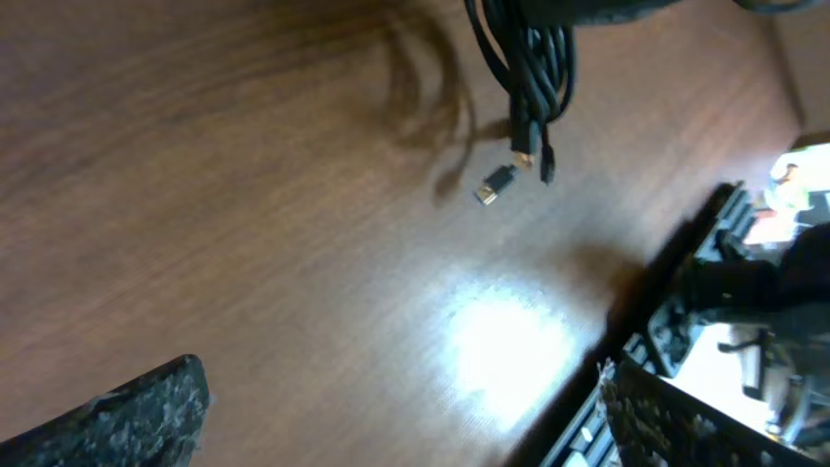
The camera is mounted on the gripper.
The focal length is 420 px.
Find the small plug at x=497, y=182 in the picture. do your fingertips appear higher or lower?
Lower.
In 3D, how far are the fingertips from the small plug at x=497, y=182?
Approx. 26.6 centimeters.
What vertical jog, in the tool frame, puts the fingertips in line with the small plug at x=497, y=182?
4.0 centimeters down.
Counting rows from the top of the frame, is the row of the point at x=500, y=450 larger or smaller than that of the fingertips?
Larger.
